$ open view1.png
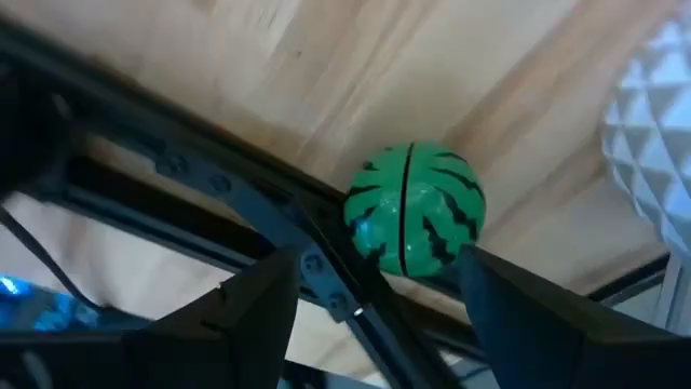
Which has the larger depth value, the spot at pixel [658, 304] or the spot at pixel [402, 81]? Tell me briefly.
The spot at pixel [658, 304], I'd say.
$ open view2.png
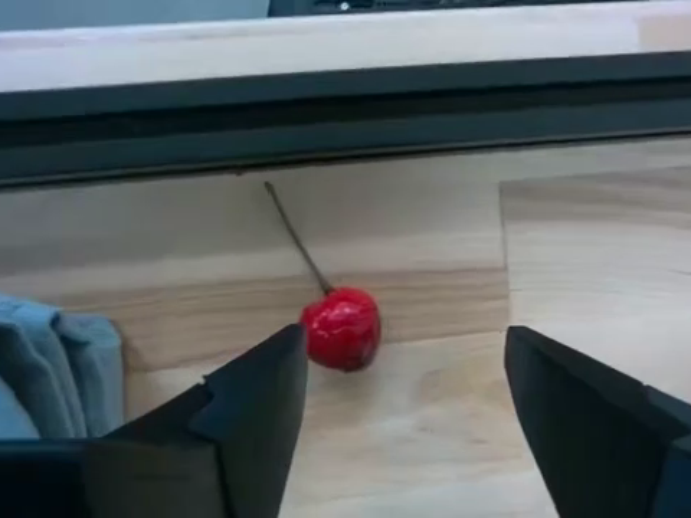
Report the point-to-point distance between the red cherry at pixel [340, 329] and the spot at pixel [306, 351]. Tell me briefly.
~0.015 meters
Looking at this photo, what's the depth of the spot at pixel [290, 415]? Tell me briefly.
Close to 0.089 meters.
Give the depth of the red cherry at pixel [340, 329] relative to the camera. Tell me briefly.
Close to 0.116 meters.
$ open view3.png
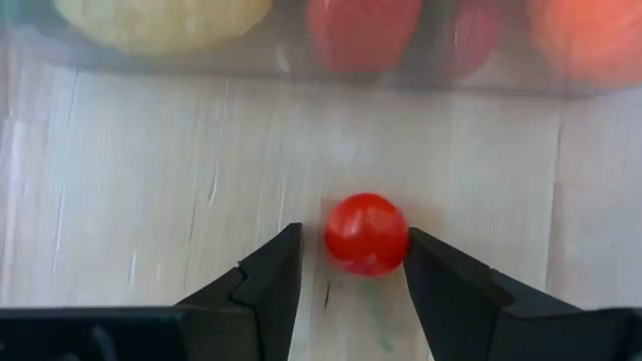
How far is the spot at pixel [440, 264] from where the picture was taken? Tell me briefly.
Somewhere near 0.079 meters.
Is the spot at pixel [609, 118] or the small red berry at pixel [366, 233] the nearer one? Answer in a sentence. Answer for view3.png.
The small red berry at pixel [366, 233] is nearer the lens.
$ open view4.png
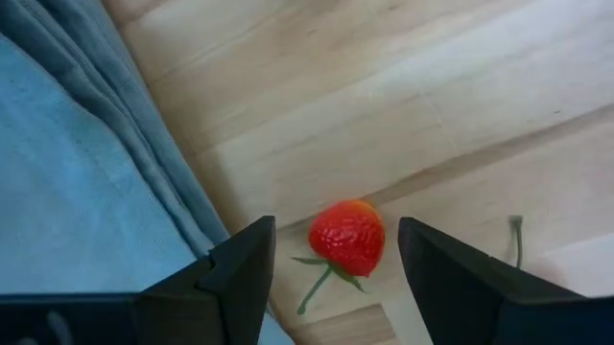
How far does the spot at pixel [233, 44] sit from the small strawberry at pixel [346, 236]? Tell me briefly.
About 0.070 meters.
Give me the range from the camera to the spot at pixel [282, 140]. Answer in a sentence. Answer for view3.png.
The camera is 0.104 meters from the spot at pixel [282, 140].
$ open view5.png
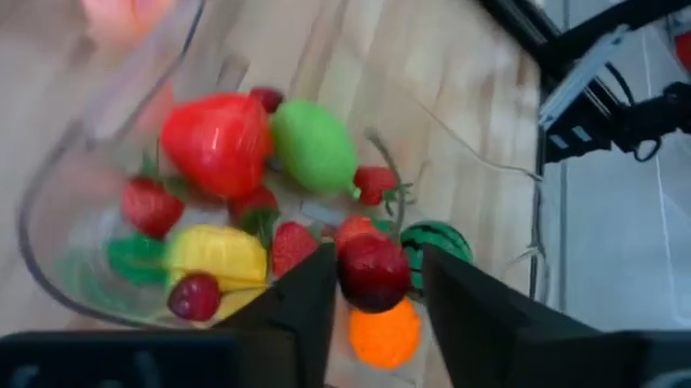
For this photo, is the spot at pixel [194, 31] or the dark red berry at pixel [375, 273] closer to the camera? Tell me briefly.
Closer: the dark red berry at pixel [375, 273]
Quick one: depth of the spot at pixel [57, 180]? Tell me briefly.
Depth: 0.180 meters.
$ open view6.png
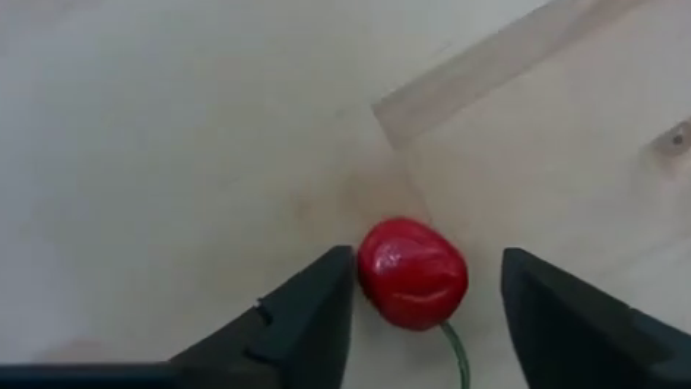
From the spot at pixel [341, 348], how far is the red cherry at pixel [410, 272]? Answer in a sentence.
They're about 0.020 meters apart.
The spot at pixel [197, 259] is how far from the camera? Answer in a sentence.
It's about 0.108 meters away.
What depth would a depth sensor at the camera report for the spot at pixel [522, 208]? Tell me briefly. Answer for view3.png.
About 0.116 meters from the camera.
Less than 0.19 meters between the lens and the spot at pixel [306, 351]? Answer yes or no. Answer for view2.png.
Yes
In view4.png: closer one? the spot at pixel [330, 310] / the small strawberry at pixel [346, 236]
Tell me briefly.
Looks like the small strawberry at pixel [346, 236].
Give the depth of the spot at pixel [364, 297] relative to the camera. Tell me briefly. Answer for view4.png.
Close to 0.130 meters.
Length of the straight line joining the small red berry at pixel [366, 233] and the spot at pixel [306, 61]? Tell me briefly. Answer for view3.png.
Looks like 0.056 meters.
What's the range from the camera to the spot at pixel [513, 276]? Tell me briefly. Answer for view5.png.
About 0.378 meters.
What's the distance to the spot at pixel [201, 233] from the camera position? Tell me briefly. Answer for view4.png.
0.104 meters, roughly.
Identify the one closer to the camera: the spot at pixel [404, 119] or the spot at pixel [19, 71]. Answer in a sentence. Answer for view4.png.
It looks like the spot at pixel [19, 71] is nearer.
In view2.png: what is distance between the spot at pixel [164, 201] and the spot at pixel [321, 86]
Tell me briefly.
Roughly 0.054 meters.
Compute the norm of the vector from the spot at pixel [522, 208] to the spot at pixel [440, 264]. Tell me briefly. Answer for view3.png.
0.058 meters
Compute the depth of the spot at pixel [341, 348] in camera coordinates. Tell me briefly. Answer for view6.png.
About 0.091 meters.
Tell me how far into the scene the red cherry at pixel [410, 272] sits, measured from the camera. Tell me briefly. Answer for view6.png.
0.096 meters, roughly.
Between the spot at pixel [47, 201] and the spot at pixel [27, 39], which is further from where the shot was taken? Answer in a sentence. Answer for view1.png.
The spot at pixel [47, 201] is deeper.
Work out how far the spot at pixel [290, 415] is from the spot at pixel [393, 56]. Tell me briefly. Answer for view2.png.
Looks like 0.099 meters.
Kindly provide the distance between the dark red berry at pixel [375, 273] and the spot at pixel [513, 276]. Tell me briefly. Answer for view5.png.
0.336 meters
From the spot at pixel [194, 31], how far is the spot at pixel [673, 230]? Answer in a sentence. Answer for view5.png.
It comes to 3.779 meters.
